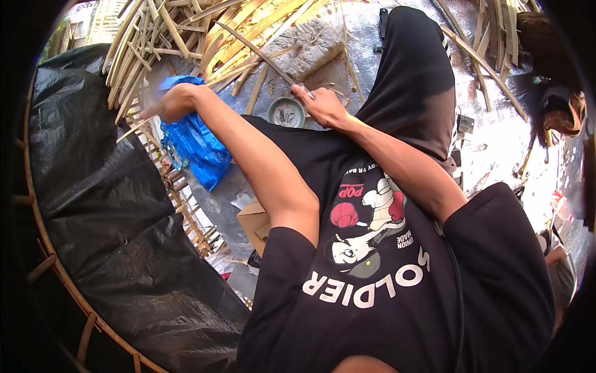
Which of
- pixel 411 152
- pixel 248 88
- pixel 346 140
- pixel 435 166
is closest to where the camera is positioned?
pixel 435 166

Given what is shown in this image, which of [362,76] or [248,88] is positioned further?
[248,88]

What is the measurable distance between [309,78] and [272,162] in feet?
1.368

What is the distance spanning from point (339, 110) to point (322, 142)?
0.086m

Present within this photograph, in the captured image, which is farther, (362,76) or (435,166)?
(362,76)

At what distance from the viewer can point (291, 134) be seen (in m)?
0.445

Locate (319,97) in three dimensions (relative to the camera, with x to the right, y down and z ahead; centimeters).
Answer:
(3.1, -18.3, 37.7)

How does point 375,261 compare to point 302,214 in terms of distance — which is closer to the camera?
point 375,261

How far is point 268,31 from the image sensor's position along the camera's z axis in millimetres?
518

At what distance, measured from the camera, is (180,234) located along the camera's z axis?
45.65 inches

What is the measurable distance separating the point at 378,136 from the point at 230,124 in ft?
0.837

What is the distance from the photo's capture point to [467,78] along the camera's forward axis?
1.215 feet

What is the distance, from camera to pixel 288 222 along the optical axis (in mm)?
275

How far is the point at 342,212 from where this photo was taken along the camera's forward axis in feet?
1.076

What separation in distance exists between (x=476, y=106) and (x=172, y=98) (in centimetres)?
82.6

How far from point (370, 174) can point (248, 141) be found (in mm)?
226

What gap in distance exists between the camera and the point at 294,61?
0.460 meters

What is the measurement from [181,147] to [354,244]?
91.9cm

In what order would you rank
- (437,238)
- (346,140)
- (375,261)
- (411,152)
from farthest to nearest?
(346,140)
(411,152)
(375,261)
(437,238)

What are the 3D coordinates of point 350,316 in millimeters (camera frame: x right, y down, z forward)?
(51, 150, 173)

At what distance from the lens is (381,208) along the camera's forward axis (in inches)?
11.86

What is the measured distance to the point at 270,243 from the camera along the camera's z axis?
0.886 feet

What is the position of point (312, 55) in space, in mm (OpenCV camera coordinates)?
(20, -349, 438)
